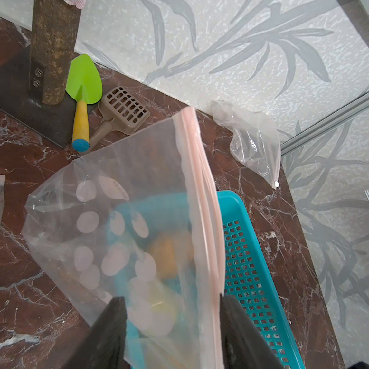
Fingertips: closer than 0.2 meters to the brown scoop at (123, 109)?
no
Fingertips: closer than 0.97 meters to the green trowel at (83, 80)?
yes
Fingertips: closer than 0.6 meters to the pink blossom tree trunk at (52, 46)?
yes
